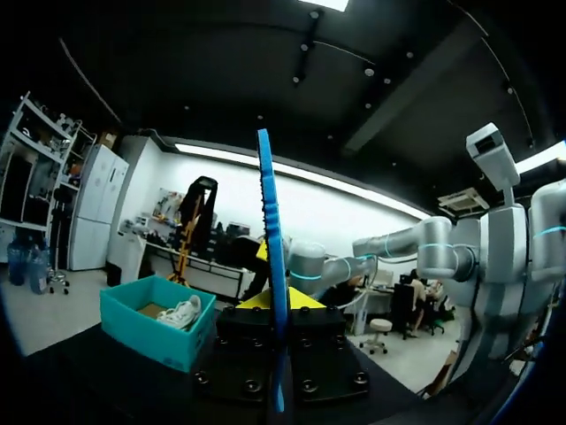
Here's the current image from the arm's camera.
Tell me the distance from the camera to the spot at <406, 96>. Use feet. It's roughly 4.6 ft from the lens.
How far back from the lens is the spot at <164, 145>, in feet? Somewhere near 10.3 ft.
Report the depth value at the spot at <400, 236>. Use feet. Depth: 1.8 ft.
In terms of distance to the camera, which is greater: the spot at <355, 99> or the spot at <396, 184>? The spot at <396, 184> sits farther back.
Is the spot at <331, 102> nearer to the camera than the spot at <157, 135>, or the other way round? It's the spot at <331, 102>.
